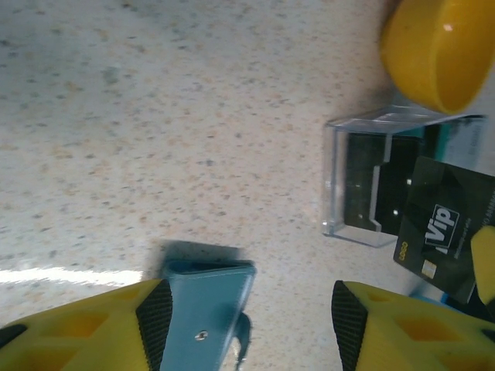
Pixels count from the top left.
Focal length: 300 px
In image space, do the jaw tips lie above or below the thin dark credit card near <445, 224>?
below
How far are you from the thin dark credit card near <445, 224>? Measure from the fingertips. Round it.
around 6 in
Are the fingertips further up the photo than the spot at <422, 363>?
yes
